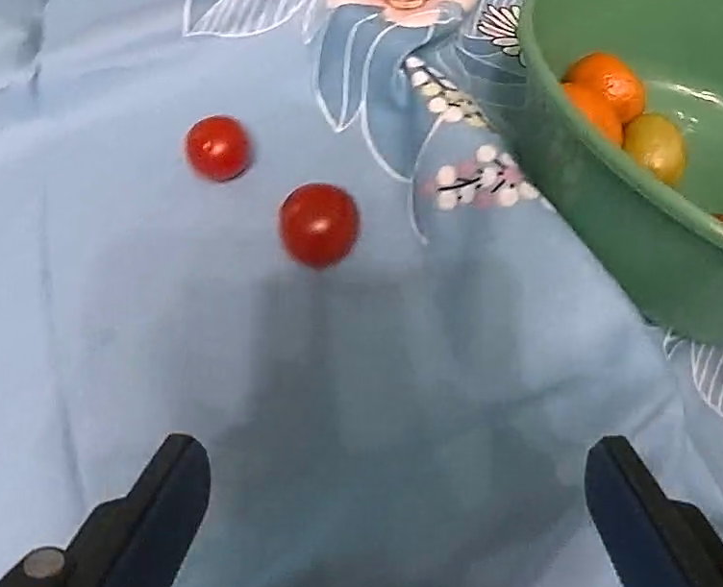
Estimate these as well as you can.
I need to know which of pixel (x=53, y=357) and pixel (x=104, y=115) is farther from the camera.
pixel (x=104, y=115)

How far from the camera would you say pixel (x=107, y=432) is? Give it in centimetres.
19.0

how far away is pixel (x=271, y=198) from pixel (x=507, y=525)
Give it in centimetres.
15.9

